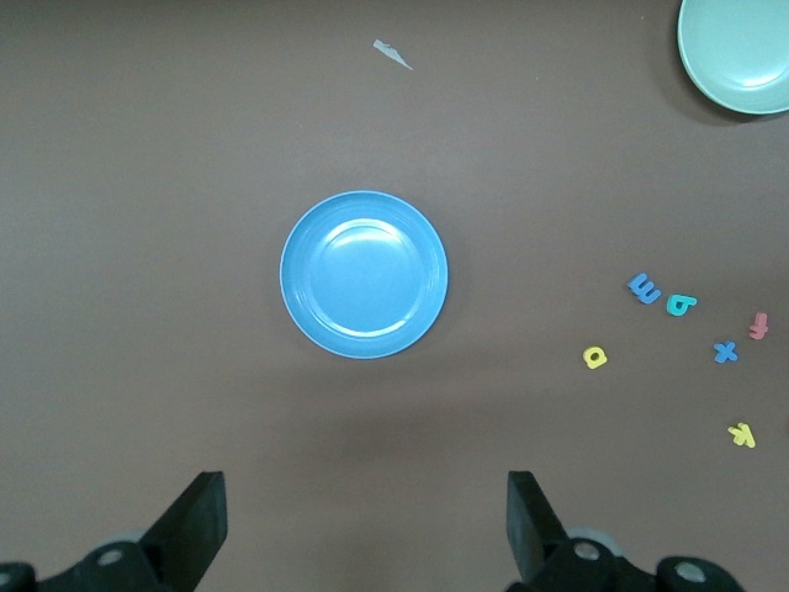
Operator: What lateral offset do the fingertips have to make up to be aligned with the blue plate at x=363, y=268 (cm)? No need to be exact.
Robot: 3 cm left.
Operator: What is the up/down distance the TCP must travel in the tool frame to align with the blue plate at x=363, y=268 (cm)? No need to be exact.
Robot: 7 cm up.
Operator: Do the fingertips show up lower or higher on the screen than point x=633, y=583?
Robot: Higher.
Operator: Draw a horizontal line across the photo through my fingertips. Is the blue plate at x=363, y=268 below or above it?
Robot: Above.
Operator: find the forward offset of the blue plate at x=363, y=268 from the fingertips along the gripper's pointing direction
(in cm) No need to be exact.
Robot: 42 cm.
